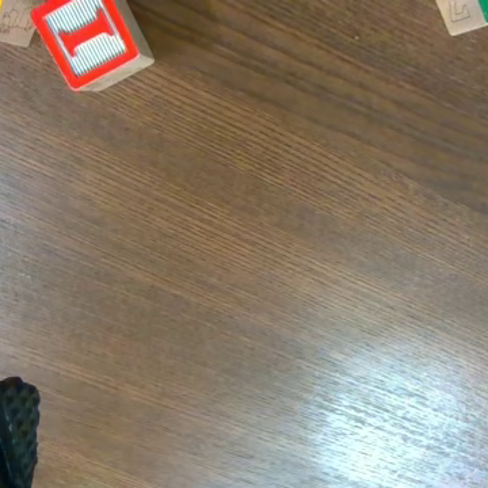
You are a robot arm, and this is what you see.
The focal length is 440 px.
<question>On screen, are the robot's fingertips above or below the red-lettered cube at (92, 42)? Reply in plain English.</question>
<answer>In the image, the robot's fingertips are below the red-lettered cube at (92, 42).</answer>
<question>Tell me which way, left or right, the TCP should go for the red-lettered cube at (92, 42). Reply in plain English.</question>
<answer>The lateral correction needed for the red-lettered cube at (92, 42) is to the left.</answer>
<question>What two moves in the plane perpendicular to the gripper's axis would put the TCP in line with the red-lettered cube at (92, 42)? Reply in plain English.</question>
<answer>Aligning the claw with the red-lettered cube at (92, 42) in the tool frame takes 0.058 meters to the left and 0.068 meters up.</answer>
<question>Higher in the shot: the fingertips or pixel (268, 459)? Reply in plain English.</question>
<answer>In the shot, the fingertips appear higher than pixel (268, 459).</answer>
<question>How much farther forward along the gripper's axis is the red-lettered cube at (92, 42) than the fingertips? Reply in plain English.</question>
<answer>Depth-wise, along the approach, the red-lettered cube at (92, 42) lies in front of the fingers by 0.103 meters.</answer>
